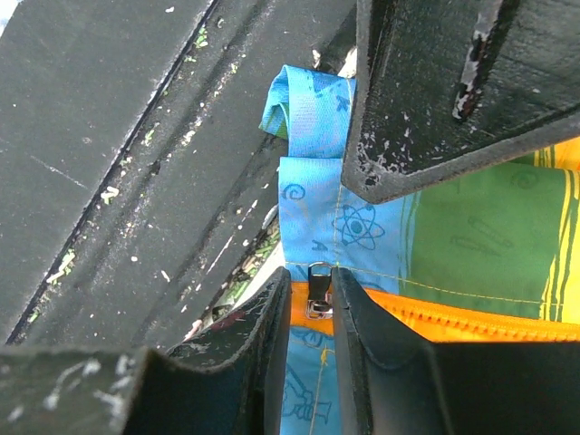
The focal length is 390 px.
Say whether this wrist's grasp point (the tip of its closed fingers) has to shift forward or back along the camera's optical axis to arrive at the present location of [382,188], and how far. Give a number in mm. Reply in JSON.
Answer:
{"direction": "back", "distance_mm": 58}

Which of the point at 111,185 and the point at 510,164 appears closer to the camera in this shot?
the point at 510,164

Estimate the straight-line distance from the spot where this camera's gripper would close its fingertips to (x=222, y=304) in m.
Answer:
0.04

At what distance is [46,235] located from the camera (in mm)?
156

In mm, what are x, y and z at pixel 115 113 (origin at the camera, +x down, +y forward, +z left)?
(-37, 147, 63)

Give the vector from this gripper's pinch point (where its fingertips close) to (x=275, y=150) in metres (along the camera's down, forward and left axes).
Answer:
(-0.047, 0.004, 0.014)

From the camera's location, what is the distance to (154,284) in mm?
163

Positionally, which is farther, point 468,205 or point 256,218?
point 256,218

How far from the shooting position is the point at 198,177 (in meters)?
0.15

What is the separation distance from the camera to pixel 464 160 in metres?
0.07

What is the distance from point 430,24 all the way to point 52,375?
0.07 meters

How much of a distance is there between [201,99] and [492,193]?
108 mm

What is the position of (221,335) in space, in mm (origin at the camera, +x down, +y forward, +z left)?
(25, 84, 14)

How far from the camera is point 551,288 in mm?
122

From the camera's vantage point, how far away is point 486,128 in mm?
68

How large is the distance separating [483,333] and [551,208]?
0.05 meters

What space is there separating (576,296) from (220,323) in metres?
0.12

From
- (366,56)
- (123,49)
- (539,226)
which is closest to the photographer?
(366,56)

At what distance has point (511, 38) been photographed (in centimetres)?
6.0

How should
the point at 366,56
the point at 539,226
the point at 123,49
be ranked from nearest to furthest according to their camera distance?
the point at 366,56 → the point at 539,226 → the point at 123,49

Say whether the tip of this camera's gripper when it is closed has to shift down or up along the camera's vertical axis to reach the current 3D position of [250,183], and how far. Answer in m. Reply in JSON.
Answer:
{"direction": "up", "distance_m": 0.035}

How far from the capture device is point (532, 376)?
0.101 ft

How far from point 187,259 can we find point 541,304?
0.13m

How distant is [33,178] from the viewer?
0.15 m

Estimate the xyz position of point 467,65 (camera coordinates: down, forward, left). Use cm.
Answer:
(-2.6, 6.5, -3.1)

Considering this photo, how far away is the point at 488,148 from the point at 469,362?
48mm

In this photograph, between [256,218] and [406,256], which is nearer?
[406,256]
